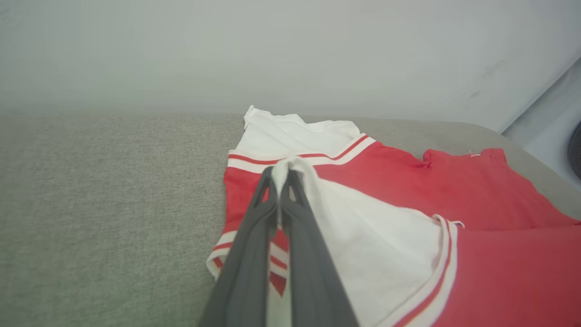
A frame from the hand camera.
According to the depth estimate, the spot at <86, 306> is 0.102 meters from the camera.
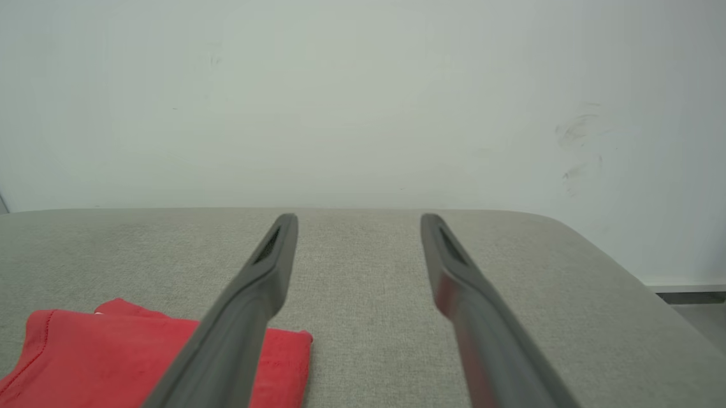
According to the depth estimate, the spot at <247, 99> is 0.640 meters from the camera.
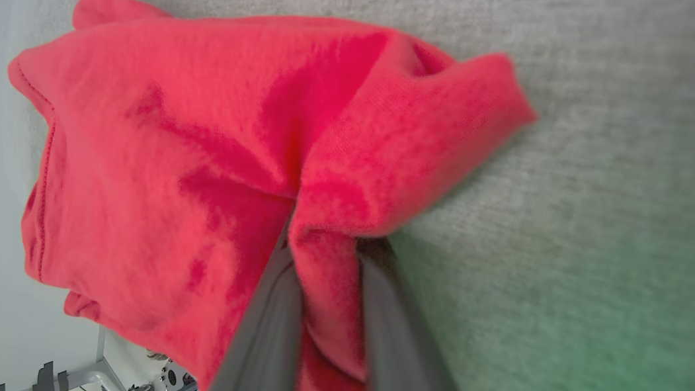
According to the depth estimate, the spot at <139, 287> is 0.117 meters from the camera.
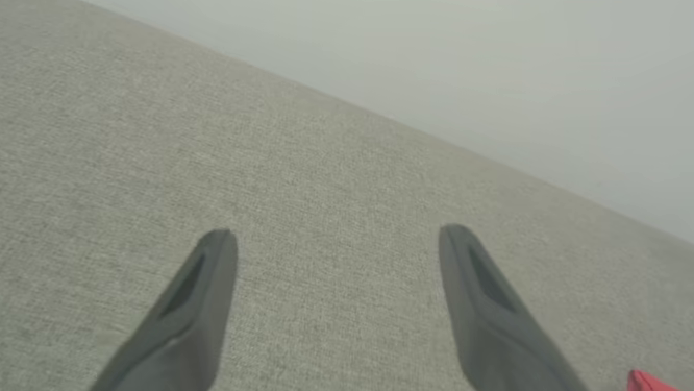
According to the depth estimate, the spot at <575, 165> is 0.685 meters from the camera.
